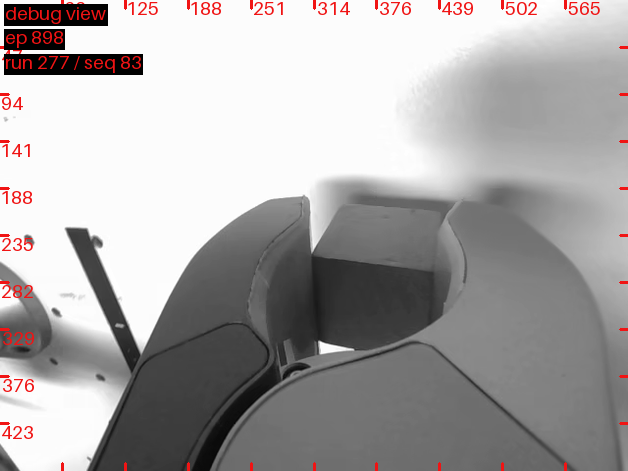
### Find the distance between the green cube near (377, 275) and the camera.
4.6 in

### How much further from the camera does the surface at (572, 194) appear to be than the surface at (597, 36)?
1.0 in

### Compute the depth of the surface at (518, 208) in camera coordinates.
6.3 in

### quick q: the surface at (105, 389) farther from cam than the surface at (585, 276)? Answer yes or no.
yes

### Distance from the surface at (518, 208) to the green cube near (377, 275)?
3.3 in

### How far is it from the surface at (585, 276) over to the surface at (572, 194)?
1.6 in

